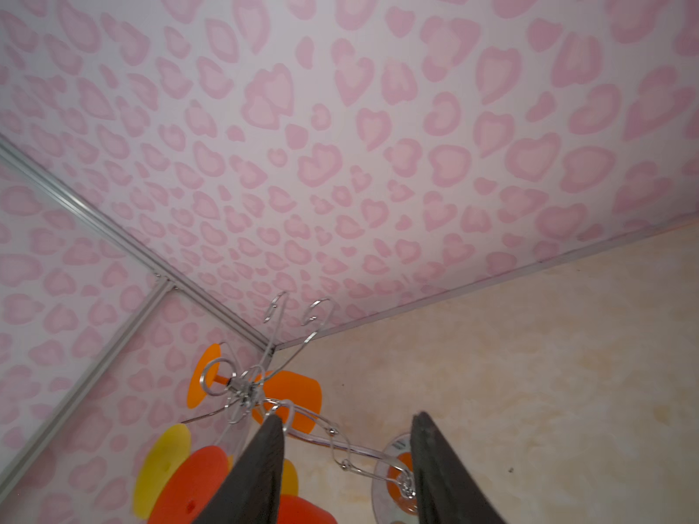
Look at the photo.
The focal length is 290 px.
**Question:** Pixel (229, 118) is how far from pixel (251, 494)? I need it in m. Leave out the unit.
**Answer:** 0.584

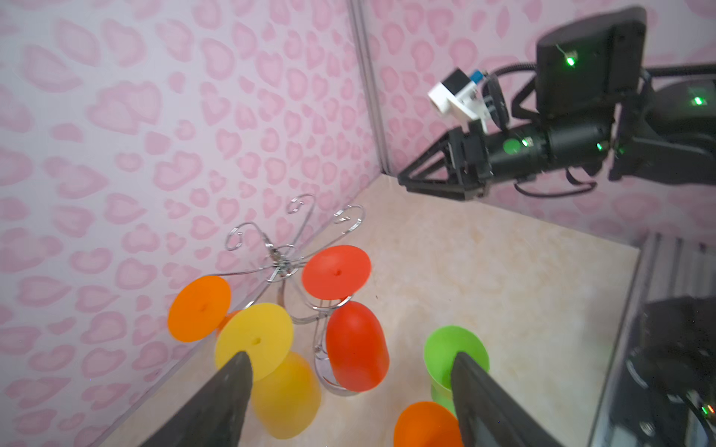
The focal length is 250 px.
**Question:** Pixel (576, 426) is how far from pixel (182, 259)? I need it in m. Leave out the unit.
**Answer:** 0.810

